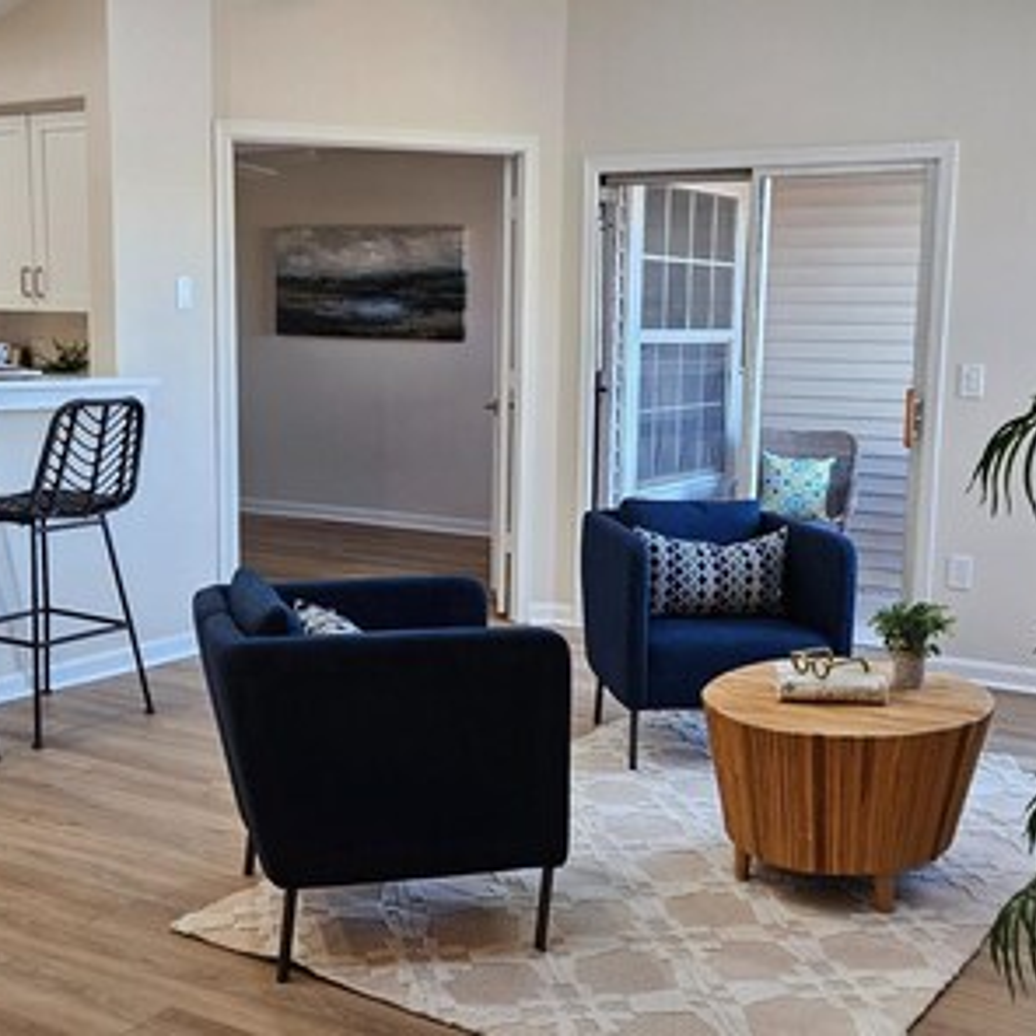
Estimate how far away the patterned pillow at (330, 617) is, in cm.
321.0
